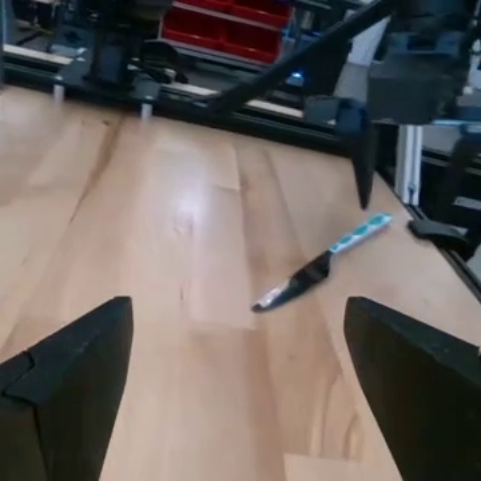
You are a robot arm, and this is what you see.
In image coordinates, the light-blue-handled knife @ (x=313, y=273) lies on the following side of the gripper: right.
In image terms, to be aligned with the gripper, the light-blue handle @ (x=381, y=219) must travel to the left.
